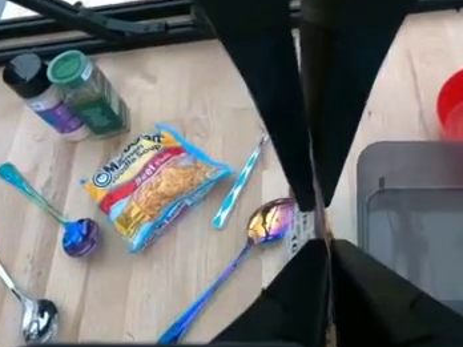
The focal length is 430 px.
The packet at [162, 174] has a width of 4.7 inches.
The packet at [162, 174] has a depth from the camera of 17.4 inches.
